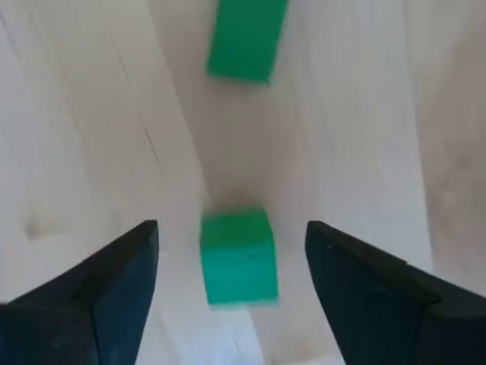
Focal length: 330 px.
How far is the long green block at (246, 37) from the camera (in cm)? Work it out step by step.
Real size ≈ 2.5 cm
Opposite edges: (212, 32), (278, 43)
Size in the image = √((278 - 212)² + (43 - 32)²) = 67 px
Depth = focal length × real size / size in the image = 330 × 2.5 / 67 = 12.3 cm
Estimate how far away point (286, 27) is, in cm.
13.0
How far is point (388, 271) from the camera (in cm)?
6.9
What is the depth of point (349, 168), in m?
0.148
